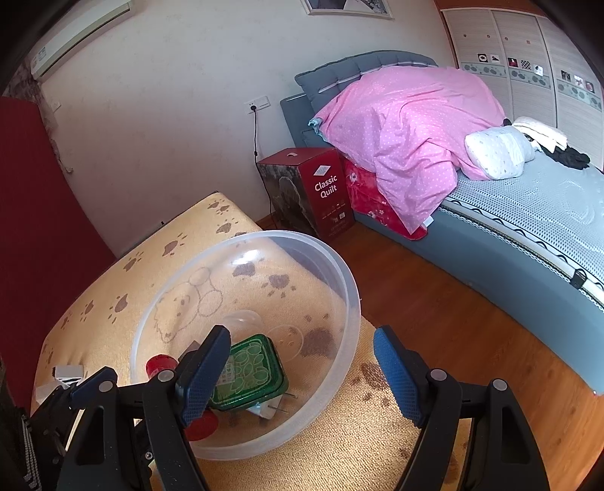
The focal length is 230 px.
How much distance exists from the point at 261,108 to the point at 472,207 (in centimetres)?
142.7

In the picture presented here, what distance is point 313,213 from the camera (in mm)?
1254

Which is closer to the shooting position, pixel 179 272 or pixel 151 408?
pixel 151 408

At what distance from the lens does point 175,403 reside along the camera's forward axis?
6.1 centimetres

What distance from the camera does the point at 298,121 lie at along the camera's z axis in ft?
4.59

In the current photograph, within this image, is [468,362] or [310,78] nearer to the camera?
[468,362]

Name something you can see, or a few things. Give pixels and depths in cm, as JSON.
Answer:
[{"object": "green bottle", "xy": [253, 374], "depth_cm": 12.7}, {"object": "bowl", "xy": [340, 272], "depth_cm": 18.1}, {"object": "red quilt box", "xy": [321, 189], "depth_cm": 121.2}]

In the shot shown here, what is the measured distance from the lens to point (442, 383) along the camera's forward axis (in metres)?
0.07

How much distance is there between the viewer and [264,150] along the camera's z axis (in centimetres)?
148.1

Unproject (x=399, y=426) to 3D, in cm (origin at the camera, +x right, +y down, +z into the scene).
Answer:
(6.1, 10.2, 11.3)

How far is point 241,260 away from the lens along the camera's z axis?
28.6 cm

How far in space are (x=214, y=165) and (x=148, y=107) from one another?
2.169 feet

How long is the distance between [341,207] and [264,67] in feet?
3.84

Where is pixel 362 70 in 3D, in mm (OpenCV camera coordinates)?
(442, -1464, 1239)

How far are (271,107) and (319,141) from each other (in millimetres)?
463

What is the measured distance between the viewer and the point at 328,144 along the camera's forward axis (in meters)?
1.31

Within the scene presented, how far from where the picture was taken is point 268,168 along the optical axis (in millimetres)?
1332

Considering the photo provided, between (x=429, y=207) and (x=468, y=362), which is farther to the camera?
(x=429, y=207)
